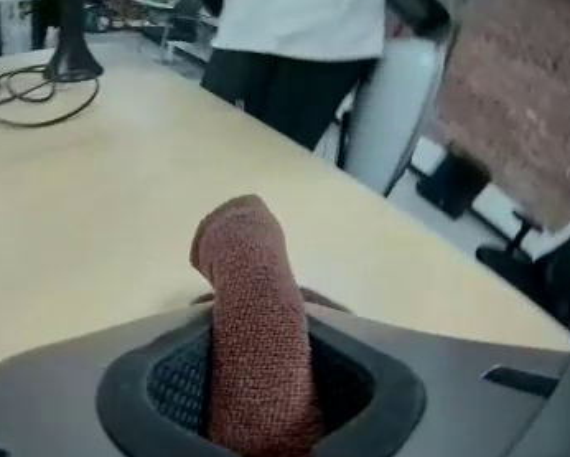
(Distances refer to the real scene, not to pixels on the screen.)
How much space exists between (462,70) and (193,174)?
2.579 meters

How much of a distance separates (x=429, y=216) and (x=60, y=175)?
7.342ft

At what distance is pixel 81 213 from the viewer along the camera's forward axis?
14.8 cm

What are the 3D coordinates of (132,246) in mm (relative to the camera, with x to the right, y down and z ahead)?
(-101, 15, 151)

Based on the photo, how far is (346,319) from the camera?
9.8cm

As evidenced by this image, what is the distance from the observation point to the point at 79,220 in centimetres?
14.4

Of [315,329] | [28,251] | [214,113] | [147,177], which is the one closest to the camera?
[315,329]

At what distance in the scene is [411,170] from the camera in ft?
7.841

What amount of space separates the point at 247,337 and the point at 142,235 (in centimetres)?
12.1

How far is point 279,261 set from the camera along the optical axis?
0.100 metres

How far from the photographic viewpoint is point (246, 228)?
10.4 cm

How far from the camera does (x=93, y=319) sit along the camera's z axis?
0.377 feet

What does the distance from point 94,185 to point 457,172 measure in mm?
2334

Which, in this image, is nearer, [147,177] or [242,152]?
[147,177]

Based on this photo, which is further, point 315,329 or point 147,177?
point 147,177

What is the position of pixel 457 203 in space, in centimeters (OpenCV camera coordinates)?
(146.4, -16.0, 194.1)

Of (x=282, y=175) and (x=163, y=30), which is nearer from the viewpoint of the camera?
(x=282, y=175)

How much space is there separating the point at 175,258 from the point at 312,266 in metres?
0.101

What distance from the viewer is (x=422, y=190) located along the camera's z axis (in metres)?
2.083

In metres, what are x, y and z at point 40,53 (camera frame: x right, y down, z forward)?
(-0.437, -0.297, 0.248)

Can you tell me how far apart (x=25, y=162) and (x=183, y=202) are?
15.5cm

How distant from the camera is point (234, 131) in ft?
0.950

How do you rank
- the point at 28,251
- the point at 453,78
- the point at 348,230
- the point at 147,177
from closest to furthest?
the point at 28,251 < the point at 147,177 < the point at 348,230 < the point at 453,78
